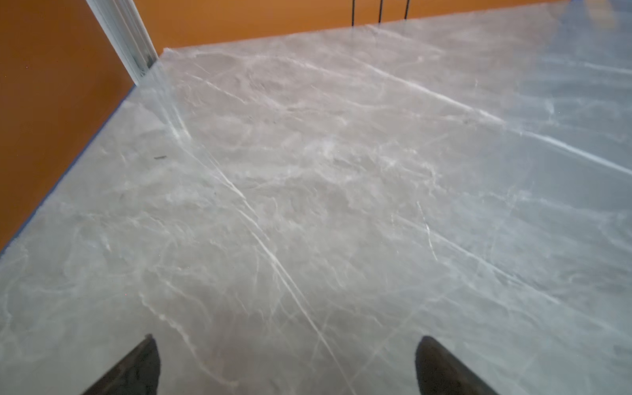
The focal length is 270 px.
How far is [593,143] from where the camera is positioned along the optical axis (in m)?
0.212

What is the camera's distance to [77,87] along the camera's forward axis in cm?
29.1

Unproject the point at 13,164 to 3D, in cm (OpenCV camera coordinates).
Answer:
(-27.0, -2.7, 20.9)

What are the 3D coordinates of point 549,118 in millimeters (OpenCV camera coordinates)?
(182, -58, 232)

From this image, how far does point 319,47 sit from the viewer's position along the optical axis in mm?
349

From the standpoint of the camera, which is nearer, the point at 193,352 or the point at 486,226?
the point at 193,352

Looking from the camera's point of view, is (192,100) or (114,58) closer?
(192,100)

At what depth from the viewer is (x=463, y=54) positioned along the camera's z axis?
11.98 inches

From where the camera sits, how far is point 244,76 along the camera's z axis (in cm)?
32.0

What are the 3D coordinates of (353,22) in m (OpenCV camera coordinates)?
(0.052, -0.239, 0.400)

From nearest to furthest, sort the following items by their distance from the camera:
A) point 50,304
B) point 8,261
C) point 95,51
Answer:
1. point 50,304
2. point 8,261
3. point 95,51

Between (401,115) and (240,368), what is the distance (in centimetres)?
22.3

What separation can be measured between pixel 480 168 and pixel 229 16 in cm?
38.6

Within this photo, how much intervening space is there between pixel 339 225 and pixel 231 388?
0.350 ft

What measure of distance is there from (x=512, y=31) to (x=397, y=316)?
34.3 centimetres

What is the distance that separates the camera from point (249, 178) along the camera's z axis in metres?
0.214

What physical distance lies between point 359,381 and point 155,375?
9.0cm

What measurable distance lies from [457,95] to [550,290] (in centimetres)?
17.3

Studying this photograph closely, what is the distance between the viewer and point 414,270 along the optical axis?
16.0 cm

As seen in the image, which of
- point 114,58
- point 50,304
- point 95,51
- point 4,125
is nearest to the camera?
point 50,304

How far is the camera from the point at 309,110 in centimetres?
26.6

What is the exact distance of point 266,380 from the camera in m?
0.129

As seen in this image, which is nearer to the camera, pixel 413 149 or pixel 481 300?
pixel 481 300
